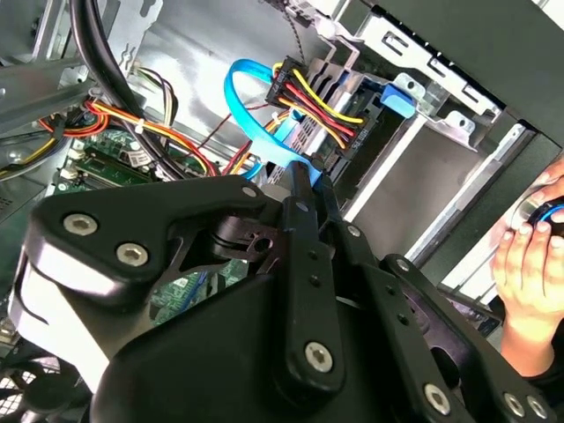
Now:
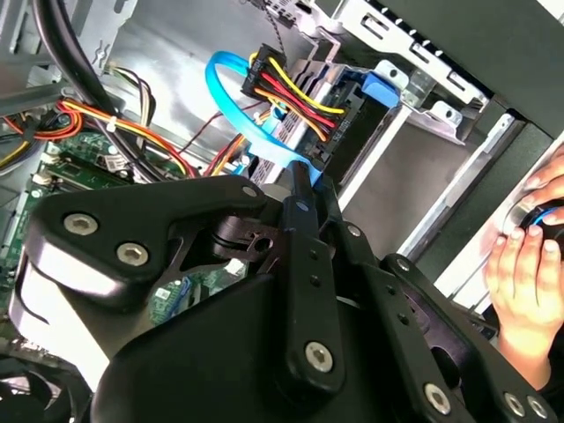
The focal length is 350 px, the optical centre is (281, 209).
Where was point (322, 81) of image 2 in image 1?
[342, 89]
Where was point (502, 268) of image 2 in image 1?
[510, 262]
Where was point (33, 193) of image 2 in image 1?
[60, 186]
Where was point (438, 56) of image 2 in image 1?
[451, 68]
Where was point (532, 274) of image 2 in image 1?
[540, 268]
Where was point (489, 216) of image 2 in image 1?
[498, 218]
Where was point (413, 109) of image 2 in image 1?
[428, 118]
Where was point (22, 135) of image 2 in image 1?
[52, 132]
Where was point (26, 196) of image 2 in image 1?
[53, 189]
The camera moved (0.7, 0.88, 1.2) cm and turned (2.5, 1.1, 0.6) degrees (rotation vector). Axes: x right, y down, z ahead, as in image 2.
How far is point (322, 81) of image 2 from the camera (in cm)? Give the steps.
Same point in image 1: (342, 89)
Lens distortion: small
With the camera's turn undone = (342, 89) rotated by (-2.5, -1.1, -0.6) degrees = (333, 106)
Shift in y = 106 - 81 = 25 px
Pixels from centre = 106 - 209 = -103 px
Depth = (focal length * move down - pixels from centre * move ahead) / shift = (350 * 0.88 - (-103) * 1.2) / 25 = (308 - (-123.6)) / 25 = 431.6 / 25 = 17.3 cm
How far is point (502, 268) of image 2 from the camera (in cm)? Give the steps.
Same point in image 1: (510, 262)
Lens distortion: small
With the camera's turn undone = (510, 262) rotated by (-2.5, -1.1, -0.6) degrees = (503, 275)
Shift in y = 275 - 268 = 7 px, too small to triangulate
Depth by eye ≈ 38.2 cm
